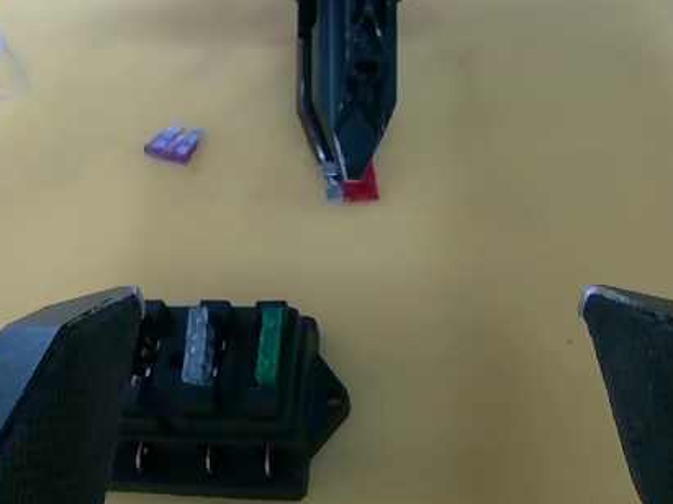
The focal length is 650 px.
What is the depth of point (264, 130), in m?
0.253
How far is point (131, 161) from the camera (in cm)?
25.2
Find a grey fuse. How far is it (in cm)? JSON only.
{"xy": [202, 346], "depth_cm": 15.9}
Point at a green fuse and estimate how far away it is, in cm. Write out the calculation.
Location: (271, 342)
Edges: (265, 387), (273, 306)
Apparent size = sqrt((273 - 265)^2 + (387 - 306)^2) = 81 px
Real size: about 2.1 cm
Distance from the camera = focal length * real size / apparent size = 650 * 2.1 / 81 = 16.9 cm
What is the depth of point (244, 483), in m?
0.161
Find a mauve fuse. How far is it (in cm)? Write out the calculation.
Location: (176, 148)
Edges: (148, 142), (197, 147)
Apparent size = sqrt((197 - 148)^2 + (147 - 142)^2) = 49 px
Real size: about 2.0 cm
Distance from the camera = focal length * real size / apparent size = 650 * 2.0 / 49 = 26.5 cm
